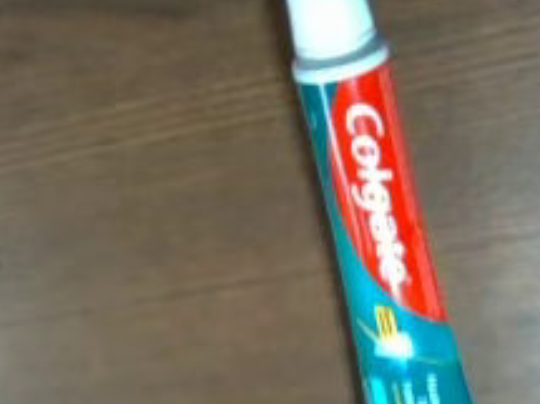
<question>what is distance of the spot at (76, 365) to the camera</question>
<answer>approx. 24.5 cm</answer>
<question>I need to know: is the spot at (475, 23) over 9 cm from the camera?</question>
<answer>yes</answer>
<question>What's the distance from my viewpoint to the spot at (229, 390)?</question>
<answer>approx. 24.3 cm</answer>
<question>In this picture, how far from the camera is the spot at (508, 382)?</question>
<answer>approx. 23.1 cm</answer>
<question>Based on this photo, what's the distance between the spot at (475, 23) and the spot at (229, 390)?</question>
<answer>approx. 12.5 cm</answer>
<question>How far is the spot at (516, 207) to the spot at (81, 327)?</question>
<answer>approx. 12.7 cm</answer>
